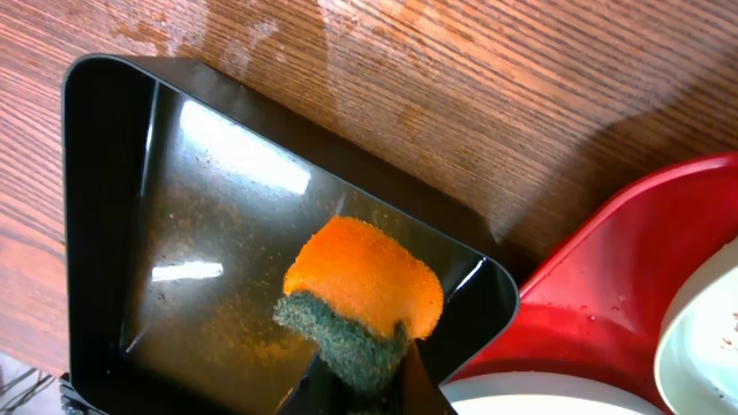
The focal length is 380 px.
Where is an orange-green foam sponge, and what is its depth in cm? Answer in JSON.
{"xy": [354, 269], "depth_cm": 7.9}
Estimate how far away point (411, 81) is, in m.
0.148
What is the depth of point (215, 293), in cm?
23.2
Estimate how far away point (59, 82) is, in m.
0.184
